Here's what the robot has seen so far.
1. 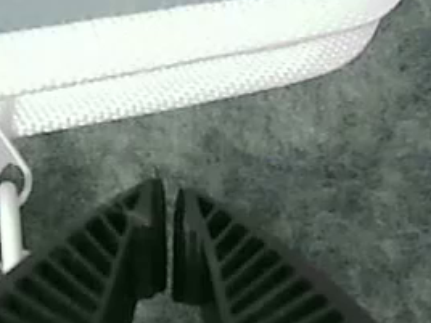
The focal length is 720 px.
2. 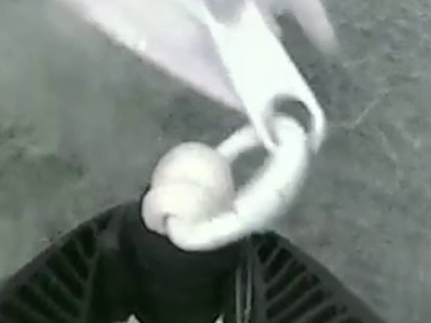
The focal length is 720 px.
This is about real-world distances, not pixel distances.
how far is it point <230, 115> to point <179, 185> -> 0.160 meters.
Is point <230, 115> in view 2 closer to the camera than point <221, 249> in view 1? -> Nope.
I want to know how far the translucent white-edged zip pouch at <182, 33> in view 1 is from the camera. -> 0.119 meters.
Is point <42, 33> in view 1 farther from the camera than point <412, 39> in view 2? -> Nope.
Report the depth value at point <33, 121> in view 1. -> 0.134 meters.
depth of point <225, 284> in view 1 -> 0.104 meters.
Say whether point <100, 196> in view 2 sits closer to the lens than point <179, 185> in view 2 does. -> Nope.
